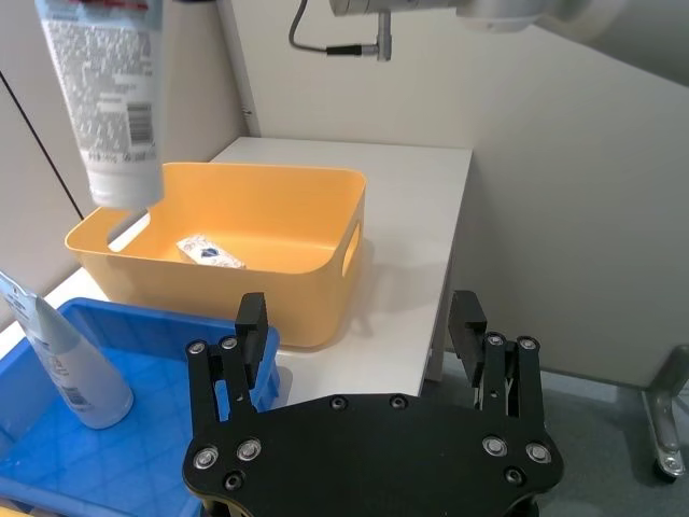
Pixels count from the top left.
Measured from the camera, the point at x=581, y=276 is 916mm away.
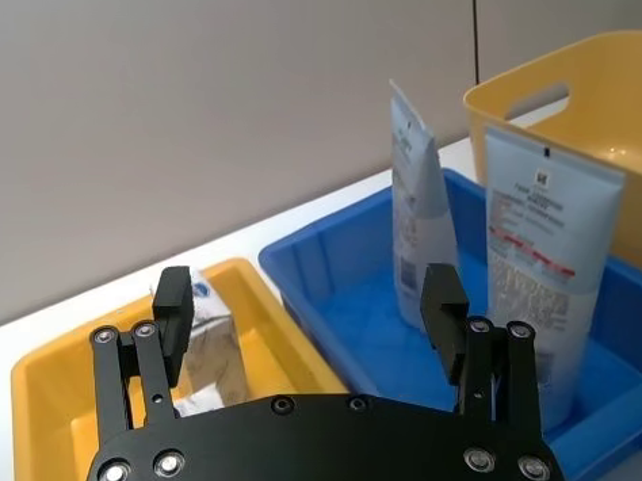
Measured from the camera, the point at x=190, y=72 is 426mm away.
